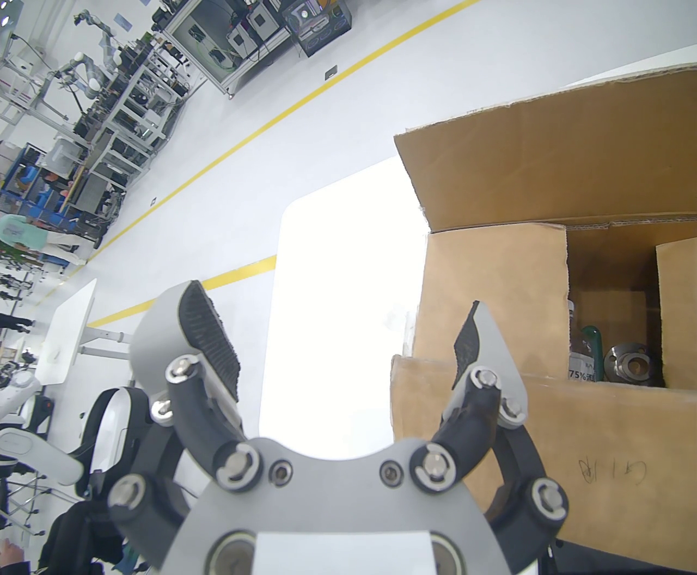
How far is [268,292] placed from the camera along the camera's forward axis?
1.58m

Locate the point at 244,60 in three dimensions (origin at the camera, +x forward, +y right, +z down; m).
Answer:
(2.667, -1.032, -2.482)

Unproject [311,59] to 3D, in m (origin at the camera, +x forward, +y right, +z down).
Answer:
(2.259, -0.255, -2.088)

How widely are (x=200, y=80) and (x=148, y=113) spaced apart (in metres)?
1.06

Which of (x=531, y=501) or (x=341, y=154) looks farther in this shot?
(x=341, y=154)

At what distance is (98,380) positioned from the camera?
2.46m

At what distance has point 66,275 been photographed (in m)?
4.83

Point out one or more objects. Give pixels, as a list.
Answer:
- round metal flange [631,364]

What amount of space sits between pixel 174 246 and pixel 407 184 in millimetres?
2659

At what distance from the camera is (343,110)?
176.2 cm

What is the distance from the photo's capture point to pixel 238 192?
7.100 feet

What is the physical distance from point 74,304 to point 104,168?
155.68 inches

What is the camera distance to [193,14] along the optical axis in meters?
2.35

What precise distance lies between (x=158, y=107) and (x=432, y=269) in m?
5.45

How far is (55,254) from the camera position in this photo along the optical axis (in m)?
4.68

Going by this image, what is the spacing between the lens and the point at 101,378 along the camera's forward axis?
2.45 meters

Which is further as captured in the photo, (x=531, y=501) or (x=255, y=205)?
(x=255, y=205)

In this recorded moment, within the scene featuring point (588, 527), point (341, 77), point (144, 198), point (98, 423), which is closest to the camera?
point (588, 527)
